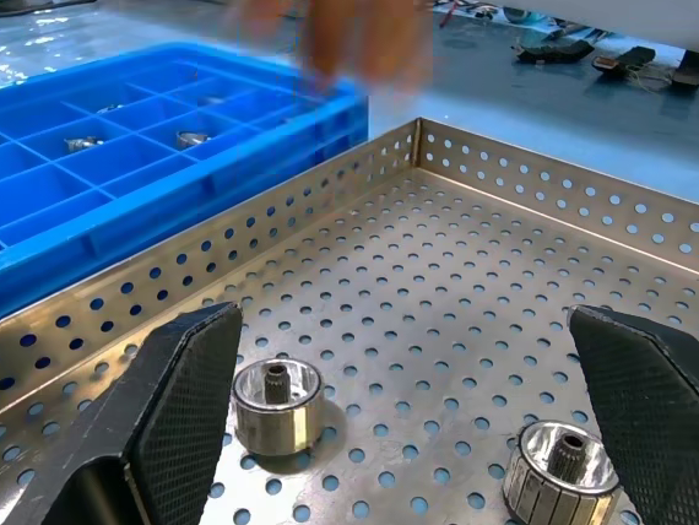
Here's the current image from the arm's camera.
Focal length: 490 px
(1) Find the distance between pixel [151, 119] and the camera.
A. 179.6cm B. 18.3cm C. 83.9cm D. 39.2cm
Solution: D
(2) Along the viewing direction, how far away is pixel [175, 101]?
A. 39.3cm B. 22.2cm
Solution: A
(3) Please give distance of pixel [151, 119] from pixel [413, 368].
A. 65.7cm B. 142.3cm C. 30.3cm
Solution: C
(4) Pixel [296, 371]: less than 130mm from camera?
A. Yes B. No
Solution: B
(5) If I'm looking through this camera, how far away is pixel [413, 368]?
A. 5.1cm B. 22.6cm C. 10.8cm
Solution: B
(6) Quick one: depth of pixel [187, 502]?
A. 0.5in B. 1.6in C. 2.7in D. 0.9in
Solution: C
